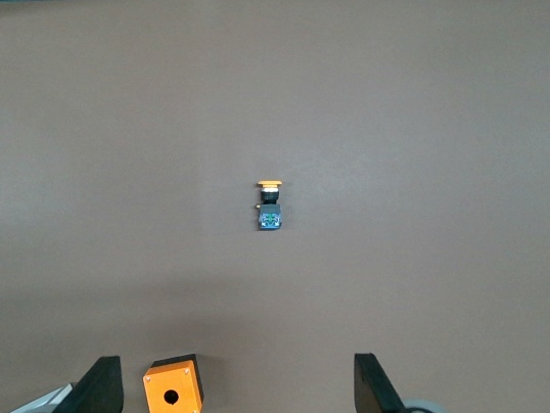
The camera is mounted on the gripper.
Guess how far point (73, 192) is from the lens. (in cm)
63.5 centimeters.

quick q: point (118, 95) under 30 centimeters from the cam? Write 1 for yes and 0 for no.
0

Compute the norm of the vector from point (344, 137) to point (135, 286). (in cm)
42.1 centimeters.

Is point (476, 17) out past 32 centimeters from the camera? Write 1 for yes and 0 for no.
1

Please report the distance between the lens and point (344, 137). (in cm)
65.6 centimeters.

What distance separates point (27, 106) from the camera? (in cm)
63.3 centimeters.

